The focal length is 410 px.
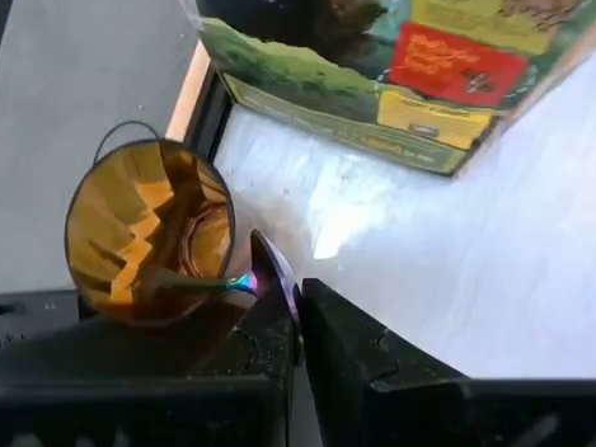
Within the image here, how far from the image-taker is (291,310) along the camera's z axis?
86 mm

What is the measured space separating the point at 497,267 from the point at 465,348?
54 mm

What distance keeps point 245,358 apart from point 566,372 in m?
0.26

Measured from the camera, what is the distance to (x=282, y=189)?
293 mm

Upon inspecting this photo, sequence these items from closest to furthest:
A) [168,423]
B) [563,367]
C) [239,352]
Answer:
[168,423]
[239,352]
[563,367]

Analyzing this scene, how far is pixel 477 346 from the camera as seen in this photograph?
0.27 m

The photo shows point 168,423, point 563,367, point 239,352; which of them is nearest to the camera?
point 168,423

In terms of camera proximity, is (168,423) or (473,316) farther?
(473,316)

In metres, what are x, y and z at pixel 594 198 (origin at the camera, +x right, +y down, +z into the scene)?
(0.175, -0.015, 0.260)

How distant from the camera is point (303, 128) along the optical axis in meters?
0.29

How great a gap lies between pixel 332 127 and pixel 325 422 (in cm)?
20.6

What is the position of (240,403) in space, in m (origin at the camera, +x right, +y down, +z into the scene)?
(-0.005, 0.015, 0.035)

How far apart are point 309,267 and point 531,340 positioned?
0.465ft

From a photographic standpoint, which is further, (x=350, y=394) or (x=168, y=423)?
(x=350, y=394)

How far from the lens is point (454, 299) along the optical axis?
10.60 inches

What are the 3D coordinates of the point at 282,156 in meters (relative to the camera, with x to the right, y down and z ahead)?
(-0.012, -0.047, 0.294)

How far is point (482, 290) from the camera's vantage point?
0.27m

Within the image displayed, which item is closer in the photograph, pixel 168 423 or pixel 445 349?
pixel 168 423

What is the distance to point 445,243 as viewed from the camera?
27.2cm

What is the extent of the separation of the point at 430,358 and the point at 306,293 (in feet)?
0.12

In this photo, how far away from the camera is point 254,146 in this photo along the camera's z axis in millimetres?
298

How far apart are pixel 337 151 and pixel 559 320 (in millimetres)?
171

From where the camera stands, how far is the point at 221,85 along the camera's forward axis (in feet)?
0.96
